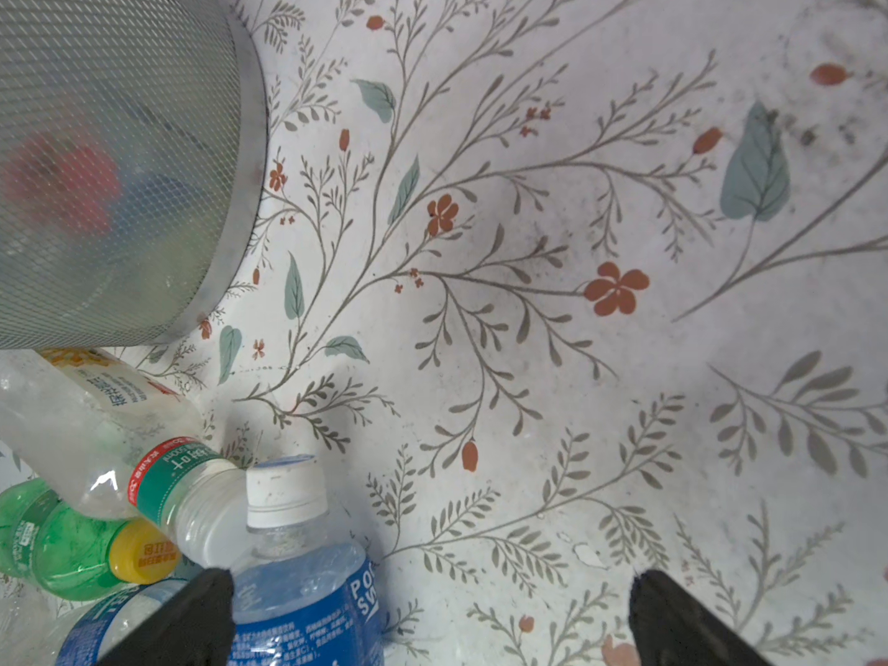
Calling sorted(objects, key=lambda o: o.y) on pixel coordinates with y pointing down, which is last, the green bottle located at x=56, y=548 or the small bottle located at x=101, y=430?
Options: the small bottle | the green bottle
the green bottle
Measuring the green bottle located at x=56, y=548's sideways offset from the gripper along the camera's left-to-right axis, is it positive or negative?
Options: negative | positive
negative
